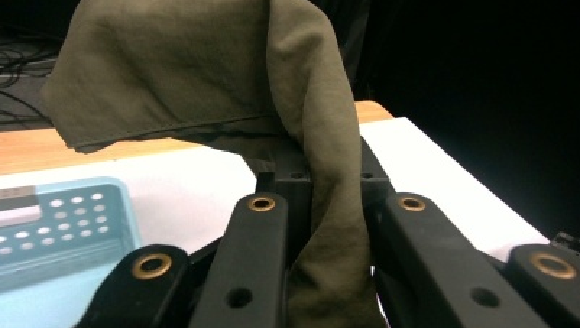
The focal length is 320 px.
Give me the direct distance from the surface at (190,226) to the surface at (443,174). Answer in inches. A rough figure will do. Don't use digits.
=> Nineteen inches
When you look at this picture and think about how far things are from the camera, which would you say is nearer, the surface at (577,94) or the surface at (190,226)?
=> The surface at (190,226)
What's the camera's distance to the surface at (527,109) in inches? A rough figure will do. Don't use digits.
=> Thirty-nine inches
